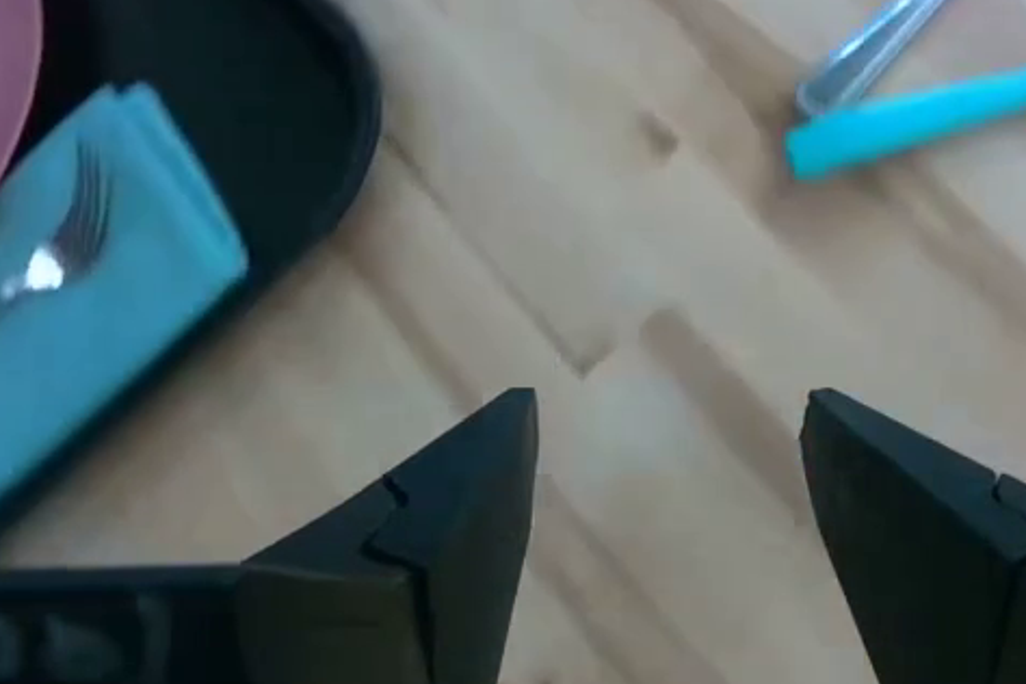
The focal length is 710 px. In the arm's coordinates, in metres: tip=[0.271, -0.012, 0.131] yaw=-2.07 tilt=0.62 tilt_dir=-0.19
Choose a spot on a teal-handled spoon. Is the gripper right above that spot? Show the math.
Teal-handled spoon: at (988, 87)
Going straight down, the gripper lands at: (735, 451)
Offset right in the image ≈ 0.094 m
Offset up in the image ≈ 0.126 m
Image right, in the arm's axes = (cos(yaw), sin(yaw)) = (cos(-2.07), sin(-2.07)) = (-0.479, -0.878)
Image up, in the arm's axes = (-sin(yaw), cos(yaw)) = (0.878, -0.479)
Move = offset right * image right + offset up * image up = 0.094 * (-0.479, -0.878) + 0.126 * (0.878, -0.479) = (0.066, -0.143) m
Goal = tip + move = (0.271, -0.012) + (0.066, -0.143) = (0.337, -0.155) m
Distance to move = sqrt(0.066^2 + (-0.143)^2) = 0.157 m
Lined up (within 0.02 m)? 0.157 >= 0.02, so no
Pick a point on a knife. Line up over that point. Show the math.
Knife: at (905, 18)
Going straight down, the gripper lands at: (735, 451)
Offset right in the image ≈ 0.071 m
Offset up in the image ≈ 0.163 m
Image right, in the arm's axes = (cos(yaw), sin(yaw)) = (cos(-2.07), sin(-2.07)) = (-0.479, -0.878)
Image up, in the arm's axes = (-sin(yaw), cos(yaw)) = (0.878, -0.479)
Move = offset right * image right + offset up * image up = 0.071 * (-0.479, -0.878) + 0.163 * (0.878, -0.479) = (0.109, -0.140) m
Goal = tip + move = (0.271, -0.012) + (0.109, -0.140) = (0.380, -0.152) m
Distance to move = sqrt(0.109^2 + (-0.140)^2) = 0.177 m
Lined up before the move (within 0.02 m)? 0.177 >= 0.02, so no
